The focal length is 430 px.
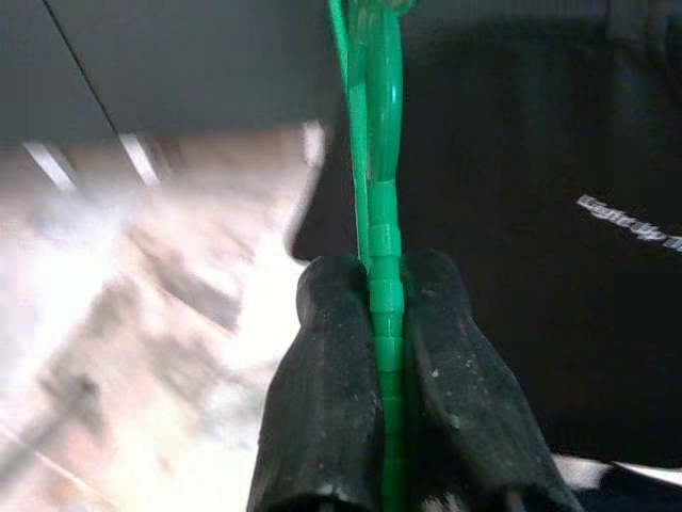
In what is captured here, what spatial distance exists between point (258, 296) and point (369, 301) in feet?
2.609

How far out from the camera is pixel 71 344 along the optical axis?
0.792m

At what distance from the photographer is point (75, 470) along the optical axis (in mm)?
689

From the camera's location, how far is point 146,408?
29.22 inches

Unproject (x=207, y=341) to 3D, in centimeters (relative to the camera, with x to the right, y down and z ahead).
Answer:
(-25.3, 15.4, 80.5)

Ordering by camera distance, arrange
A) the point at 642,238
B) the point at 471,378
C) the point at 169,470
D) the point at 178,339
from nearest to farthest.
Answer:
the point at 471,378
the point at 642,238
the point at 169,470
the point at 178,339

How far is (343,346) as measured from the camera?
0.211 feet

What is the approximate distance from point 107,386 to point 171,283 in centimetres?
21.8

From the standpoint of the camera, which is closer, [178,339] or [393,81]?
[393,81]

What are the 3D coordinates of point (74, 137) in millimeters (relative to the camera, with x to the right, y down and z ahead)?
(-485, -224, 767)

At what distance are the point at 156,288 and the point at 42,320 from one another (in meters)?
0.215

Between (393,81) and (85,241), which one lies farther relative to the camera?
(85,241)

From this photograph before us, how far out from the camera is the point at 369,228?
0.081 m

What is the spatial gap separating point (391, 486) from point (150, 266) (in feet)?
2.949

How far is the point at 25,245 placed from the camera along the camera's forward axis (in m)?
0.877

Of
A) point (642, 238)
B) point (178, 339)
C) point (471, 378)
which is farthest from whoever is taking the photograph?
point (178, 339)

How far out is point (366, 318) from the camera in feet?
0.239

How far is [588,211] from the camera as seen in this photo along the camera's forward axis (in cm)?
22.9

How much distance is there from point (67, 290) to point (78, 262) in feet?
0.200

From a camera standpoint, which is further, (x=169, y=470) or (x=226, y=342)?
(x=226, y=342)

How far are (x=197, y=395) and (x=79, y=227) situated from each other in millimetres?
456

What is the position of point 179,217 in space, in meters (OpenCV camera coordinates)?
(-0.352, -0.094, 0.927)

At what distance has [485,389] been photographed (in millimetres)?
58
